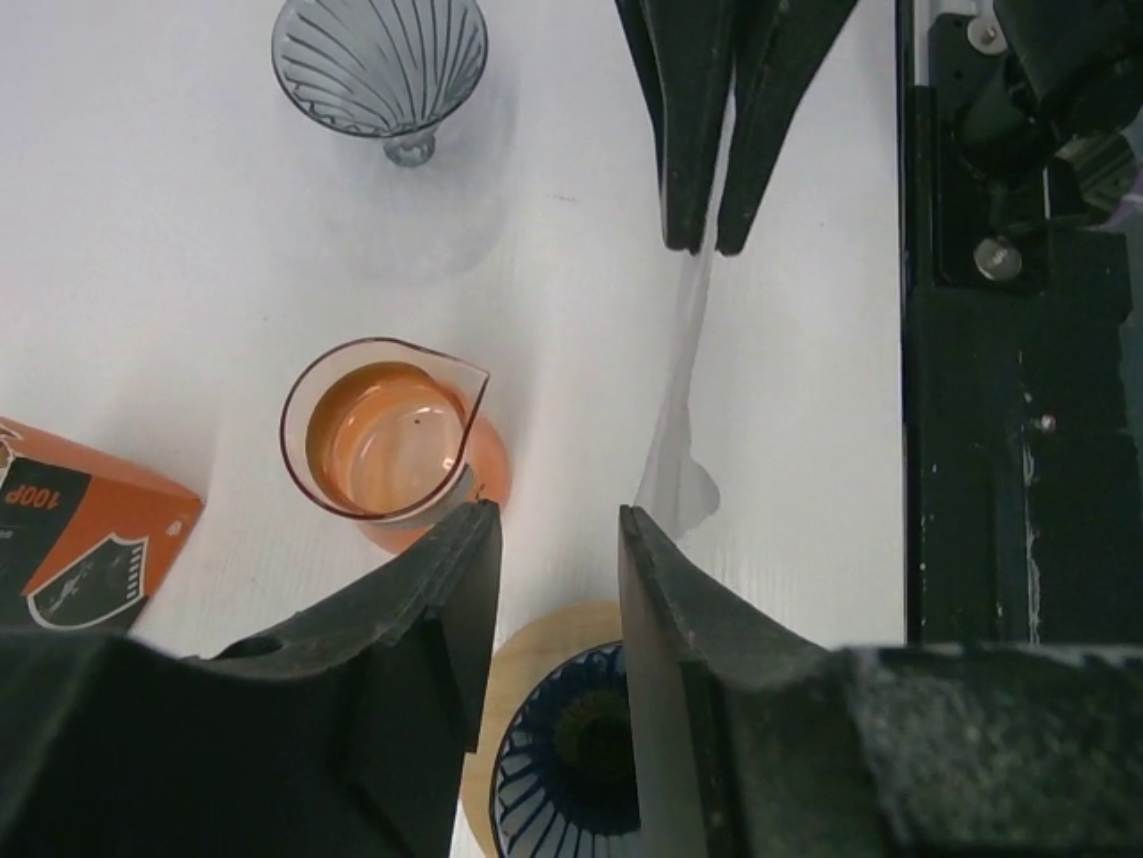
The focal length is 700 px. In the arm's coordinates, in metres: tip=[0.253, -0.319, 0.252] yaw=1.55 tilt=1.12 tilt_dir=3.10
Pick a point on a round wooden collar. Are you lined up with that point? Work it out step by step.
Round wooden collar: pixel (581, 626)
Spot straight below the gripper: (556, 566)
Offset right in the picture: about 0.011 m
Offset up in the picture: about -0.029 m
Picture right, in the arm's axes = (cos(yaw), sin(yaw)) = (cos(1.55), sin(1.55)) = (0.021, 1.000)
Picture up, in the arm's axes = (-sin(yaw), cos(yaw)) = (-1.000, 0.021)
Move = offset right * picture right + offset up * picture up = 0.011 * (0.021, 1.000) + (-0.029) * (-1.000, 0.021) = (0.029, 0.010) m
Target = tip + move = (0.253, -0.319) + (0.029, 0.010) = (0.282, -0.309) m
Length of the move = sqrt(0.029^2 + 0.010^2) = 0.031 m
Lined up (within 0.02 m)? 0.031 >= 0.02, so no
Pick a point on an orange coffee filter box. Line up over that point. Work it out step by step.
Orange coffee filter box: pixel (93, 526)
Spot straight below the gripper: (556, 566)
Offset right in the picture: about -0.203 m
Offset up in the picture: about 0.010 m
Picture right, in the arm's axes = (cos(yaw), sin(yaw)) = (cos(1.55), sin(1.55)) = (0.021, 1.000)
Picture up, in the arm's axes = (-sin(yaw), cos(yaw)) = (-1.000, 0.021)
Move = offset right * picture right + offset up * picture up = -0.203 * (0.021, 1.000) + 0.010 * (-1.000, 0.021) = (-0.014, -0.203) m
Target = tip + move = (0.253, -0.319) + (-0.014, -0.203) = (0.239, -0.522) m
Length of the move = sqrt((-0.014)^2 + (-0.203)^2) = 0.203 m
Lined up to begin with (within 0.02 m)? 0.203 >= 0.02, so no
